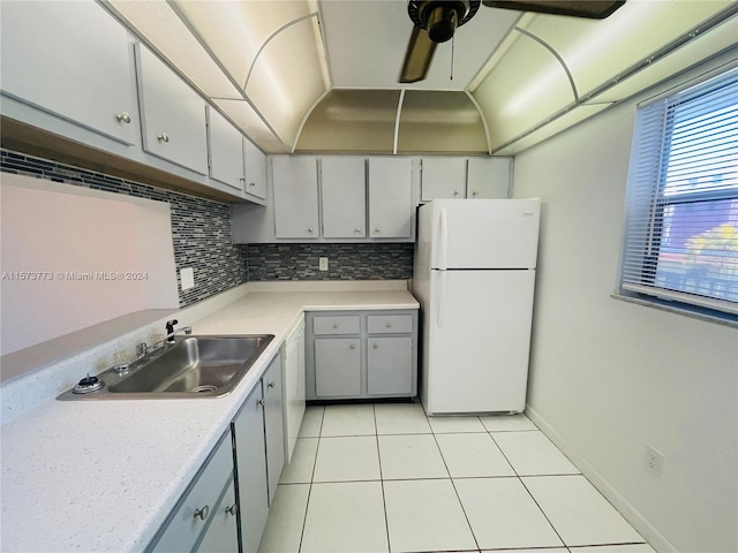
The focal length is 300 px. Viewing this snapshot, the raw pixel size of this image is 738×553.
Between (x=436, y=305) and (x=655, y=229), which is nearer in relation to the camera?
(x=655, y=229)

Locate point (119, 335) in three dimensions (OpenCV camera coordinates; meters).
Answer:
(-1.04, 0.25, 1.25)

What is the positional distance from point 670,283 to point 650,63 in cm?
92

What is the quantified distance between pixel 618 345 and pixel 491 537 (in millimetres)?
1146

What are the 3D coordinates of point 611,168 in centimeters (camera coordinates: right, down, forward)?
(130, -58, 160)

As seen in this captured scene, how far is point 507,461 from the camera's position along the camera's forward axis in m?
1.89

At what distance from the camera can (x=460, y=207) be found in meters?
2.09

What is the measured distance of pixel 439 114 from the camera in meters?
2.49

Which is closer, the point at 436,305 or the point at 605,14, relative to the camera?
the point at 605,14

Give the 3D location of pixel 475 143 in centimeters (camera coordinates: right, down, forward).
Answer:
(91, -113, 255)

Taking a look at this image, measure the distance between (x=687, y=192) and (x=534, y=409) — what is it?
5.65 feet

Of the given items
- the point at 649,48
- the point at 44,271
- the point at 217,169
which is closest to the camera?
the point at 44,271

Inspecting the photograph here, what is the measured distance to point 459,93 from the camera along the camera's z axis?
241 centimetres

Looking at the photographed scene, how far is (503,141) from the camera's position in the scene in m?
2.34

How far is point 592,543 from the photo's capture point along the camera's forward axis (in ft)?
4.55

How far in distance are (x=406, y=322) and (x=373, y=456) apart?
0.97 m

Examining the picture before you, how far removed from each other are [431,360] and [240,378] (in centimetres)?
151

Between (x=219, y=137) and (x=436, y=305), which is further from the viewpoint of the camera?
(x=436, y=305)

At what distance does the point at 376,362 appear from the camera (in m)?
2.43

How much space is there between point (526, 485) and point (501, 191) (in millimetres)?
2161

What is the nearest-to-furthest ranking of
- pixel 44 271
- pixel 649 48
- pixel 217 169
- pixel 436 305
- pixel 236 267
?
pixel 44 271 < pixel 649 48 < pixel 217 169 < pixel 436 305 < pixel 236 267

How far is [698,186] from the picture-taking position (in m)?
1.23

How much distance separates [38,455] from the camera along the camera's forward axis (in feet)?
2.33
